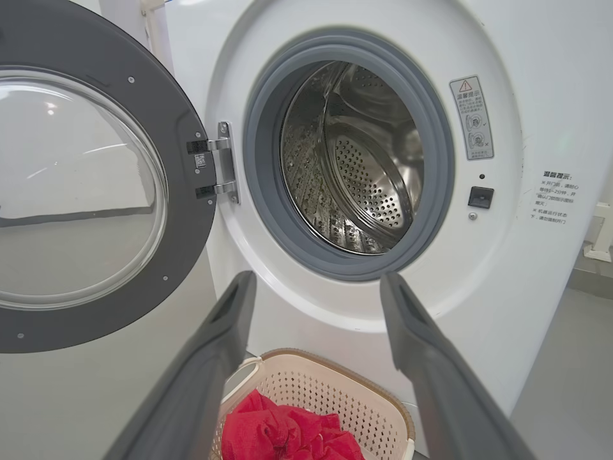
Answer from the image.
Work out how far the spot at pixel (199, 43) is from the spot at pixel (201, 110).
A) 98 millimeters
B) 195 millimeters
A
How far into the scene is the spot at pixel (316, 269), counting from the camera?
A) 324 millimeters
B) 521 millimeters
B
What depth does the camera see the spot at pixel (150, 319) at?
A) 870 millimeters
B) 1845 millimeters
A
Depth reading at the spot at pixel (199, 43)?
A) 2103 millimeters
B) 471 millimeters
C) 995 millimeters
B
Is the spot at pixel (251, 112) at less than 400 millimeters from the camera?
A) Yes
B) No
B
